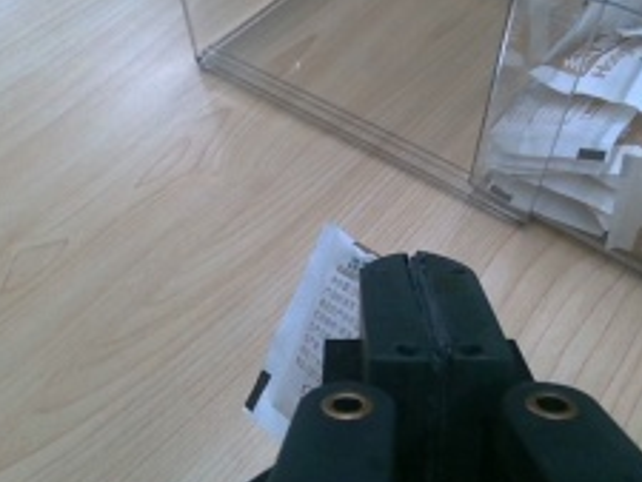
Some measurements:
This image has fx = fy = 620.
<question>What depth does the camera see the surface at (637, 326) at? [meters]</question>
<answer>0.227 meters</answer>
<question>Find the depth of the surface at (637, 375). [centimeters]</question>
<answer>21.6 centimeters</answer>
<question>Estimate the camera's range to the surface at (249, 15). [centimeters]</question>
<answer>34.7 centimeters</answer>
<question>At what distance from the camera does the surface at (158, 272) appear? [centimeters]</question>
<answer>24.9 centimeters</answer>
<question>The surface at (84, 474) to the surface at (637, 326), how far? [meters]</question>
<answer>0.203 meters</answer>
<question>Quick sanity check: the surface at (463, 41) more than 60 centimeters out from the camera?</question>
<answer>no</answer>
